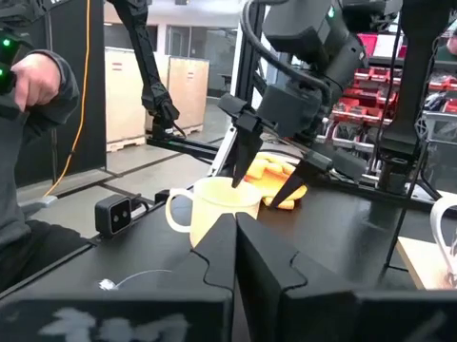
Query: How far ahead of your fingertips is the cup at (x=217, y=199), counting only the way the gripper faces?
(A) 45.5 cm
(B) 13.6 cm
(C) 24.9 cm
Result: (C)
